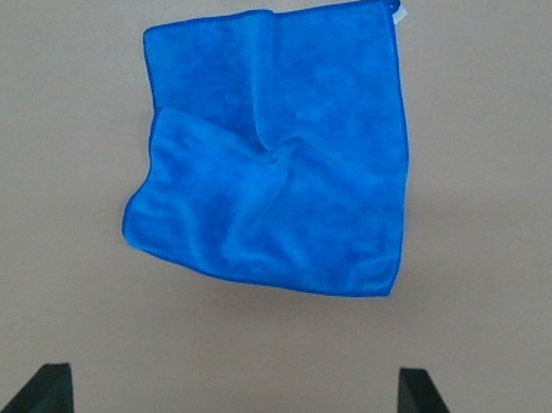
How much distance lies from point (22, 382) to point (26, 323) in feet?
0.213

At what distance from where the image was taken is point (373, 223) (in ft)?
1.812

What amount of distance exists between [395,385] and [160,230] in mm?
290

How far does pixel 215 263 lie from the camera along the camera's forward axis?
558mm

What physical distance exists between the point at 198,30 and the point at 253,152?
0.128 metres

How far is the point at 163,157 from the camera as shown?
1.758 ft

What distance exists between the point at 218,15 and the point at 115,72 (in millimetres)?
114

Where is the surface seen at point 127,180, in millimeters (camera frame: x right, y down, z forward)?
(-146, -26, 547)

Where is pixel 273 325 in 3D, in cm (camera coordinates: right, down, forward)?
(-0.2, 12.1, 57.3)

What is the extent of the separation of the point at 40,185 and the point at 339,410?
383mm

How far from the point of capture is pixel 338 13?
517 millimetres

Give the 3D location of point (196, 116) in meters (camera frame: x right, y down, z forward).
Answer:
(-0.077, -0.088, 0.534)

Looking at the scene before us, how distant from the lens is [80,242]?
0.558 metres

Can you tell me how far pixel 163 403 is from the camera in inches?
23.16

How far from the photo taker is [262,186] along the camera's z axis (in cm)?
54.1

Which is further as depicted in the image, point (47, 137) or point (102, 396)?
point (102, 396)

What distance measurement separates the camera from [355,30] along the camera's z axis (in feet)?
1.704

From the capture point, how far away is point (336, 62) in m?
0.526

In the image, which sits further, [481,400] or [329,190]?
[481,400]

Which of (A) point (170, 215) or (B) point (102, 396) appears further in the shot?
(B) point (102, 396)

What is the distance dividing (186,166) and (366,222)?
186 millimetres
